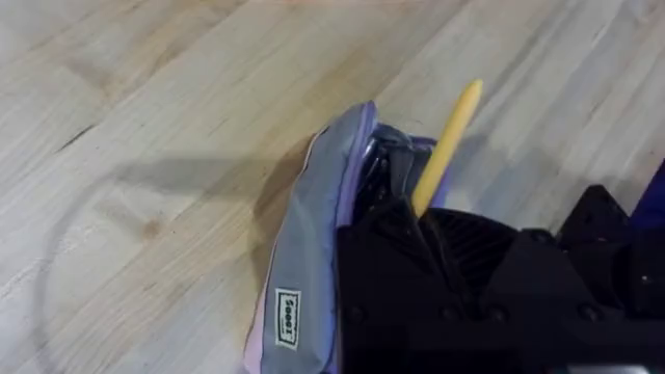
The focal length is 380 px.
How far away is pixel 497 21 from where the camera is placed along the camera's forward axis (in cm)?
41.3

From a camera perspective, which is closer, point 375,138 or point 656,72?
point 375,138

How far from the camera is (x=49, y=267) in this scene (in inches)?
10.30

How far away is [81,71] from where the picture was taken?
0.280 m

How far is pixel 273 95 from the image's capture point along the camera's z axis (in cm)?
32.5

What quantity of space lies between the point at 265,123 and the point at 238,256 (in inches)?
4.42

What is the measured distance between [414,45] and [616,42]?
0.295 m

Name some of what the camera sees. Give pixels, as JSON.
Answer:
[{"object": "yellow pen", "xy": [447, 145]}]

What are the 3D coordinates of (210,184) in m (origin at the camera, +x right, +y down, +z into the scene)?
(-0.095, -0.005, 0.301)

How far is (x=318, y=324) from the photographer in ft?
0.780

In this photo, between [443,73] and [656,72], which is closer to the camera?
[443,73]

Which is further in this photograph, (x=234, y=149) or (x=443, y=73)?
(x=443, y=73)

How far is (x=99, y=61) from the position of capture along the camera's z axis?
0.284 m

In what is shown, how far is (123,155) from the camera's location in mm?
283

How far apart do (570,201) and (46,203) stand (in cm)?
49.2

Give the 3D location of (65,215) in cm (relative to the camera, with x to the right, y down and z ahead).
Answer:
(-18.7, 1.7, 26.8)

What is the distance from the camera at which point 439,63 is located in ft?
1.255

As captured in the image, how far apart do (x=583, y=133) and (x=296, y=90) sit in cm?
34.0
